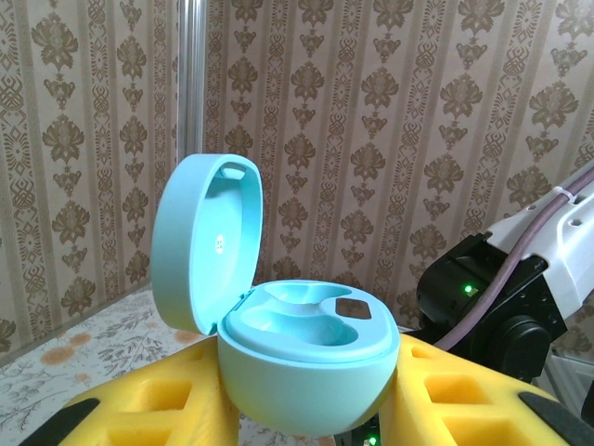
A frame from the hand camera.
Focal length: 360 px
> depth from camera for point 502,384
6.5 cm
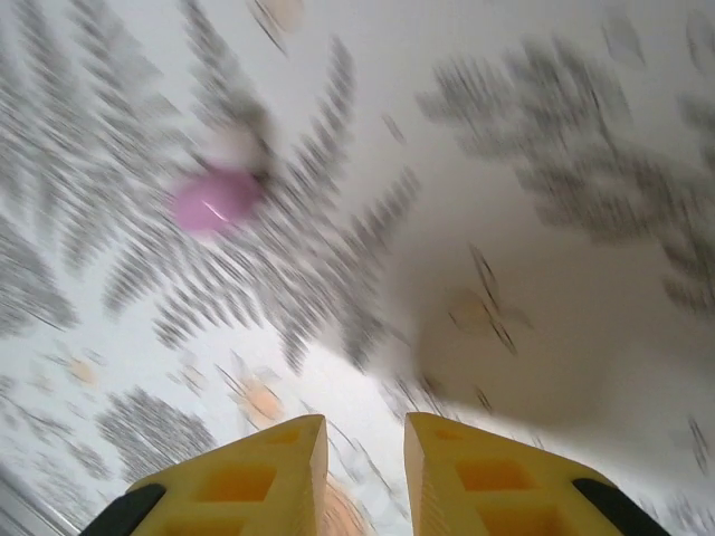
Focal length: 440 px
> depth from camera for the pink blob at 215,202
10.2 cm
